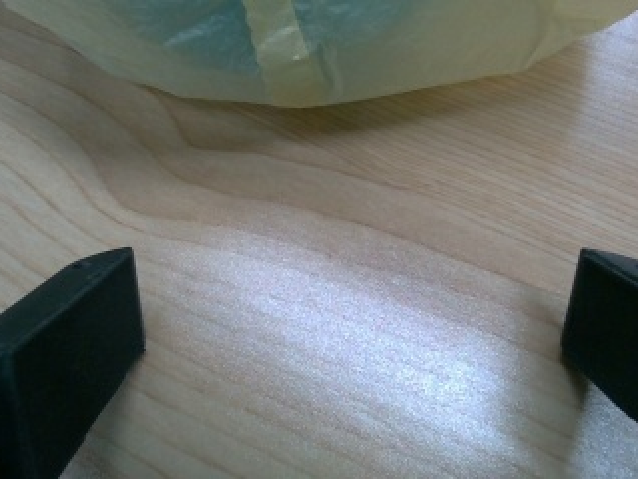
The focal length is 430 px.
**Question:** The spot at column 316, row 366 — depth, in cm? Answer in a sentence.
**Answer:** That's 9.8 centimetres.

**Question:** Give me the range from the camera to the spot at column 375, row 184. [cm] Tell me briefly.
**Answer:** Looks like 12.0 centimetres.

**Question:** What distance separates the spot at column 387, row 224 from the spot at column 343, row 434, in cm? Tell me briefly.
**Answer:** Somewhere around 5.2 centimetres.

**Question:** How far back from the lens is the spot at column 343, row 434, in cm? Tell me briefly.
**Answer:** Looks like 9.2 centimetres.

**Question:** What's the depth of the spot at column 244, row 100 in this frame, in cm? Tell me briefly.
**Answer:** 12.2 centimetres, roughly.

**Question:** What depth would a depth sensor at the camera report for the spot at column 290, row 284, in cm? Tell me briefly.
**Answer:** Approximately 10.7 centimetres.

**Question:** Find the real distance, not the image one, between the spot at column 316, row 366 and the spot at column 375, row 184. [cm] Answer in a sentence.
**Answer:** That's roughly 5.1 centimetres.

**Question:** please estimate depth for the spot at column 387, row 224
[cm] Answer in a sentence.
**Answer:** The depth is 11.4 centimetres.

